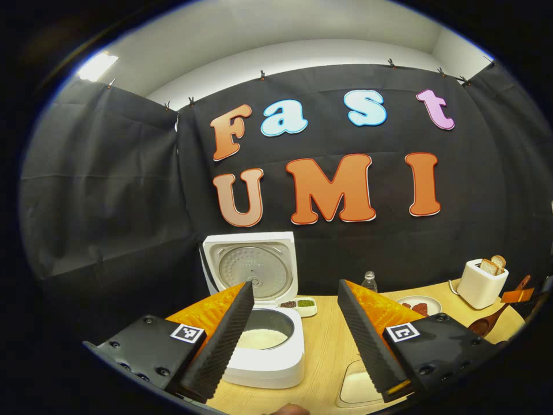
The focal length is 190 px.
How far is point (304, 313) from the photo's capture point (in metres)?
0.61

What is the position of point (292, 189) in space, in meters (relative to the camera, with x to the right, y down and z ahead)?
(0.072, -0.095, 0.838)

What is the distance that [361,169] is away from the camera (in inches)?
27.08

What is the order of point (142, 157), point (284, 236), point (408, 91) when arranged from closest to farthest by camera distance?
1. point (284, 236)
2. point (408, 91)
3. point (142, 157)

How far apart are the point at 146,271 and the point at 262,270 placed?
2.214ft

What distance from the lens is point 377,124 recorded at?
2.133 ft

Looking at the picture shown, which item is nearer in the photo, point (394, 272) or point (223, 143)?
point (394, 272)

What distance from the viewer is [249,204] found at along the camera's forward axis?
3.151 ft

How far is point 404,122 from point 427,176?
295 millimetres

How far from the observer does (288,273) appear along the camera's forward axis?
0.46 meters

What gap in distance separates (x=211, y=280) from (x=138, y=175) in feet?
2.98

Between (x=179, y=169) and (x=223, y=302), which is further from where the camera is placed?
(x=179, y=169)

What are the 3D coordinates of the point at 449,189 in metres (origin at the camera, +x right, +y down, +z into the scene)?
(0.745, -0.093, 0.529)

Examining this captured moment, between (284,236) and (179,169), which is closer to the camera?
(284,236)

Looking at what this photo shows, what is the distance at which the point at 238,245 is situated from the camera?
0.46m

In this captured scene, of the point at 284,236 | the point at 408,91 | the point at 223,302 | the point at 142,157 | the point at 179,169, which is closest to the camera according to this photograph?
the point at 223,302

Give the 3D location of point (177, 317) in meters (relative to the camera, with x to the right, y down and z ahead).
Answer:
(-0.062, 0.074, 0.079)

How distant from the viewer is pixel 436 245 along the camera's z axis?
57.3 cm

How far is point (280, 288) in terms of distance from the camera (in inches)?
18.78

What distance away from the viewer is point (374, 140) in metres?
0.66

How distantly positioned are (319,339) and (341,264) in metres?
0.41

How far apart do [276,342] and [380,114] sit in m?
1.07

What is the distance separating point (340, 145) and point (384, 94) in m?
0.41
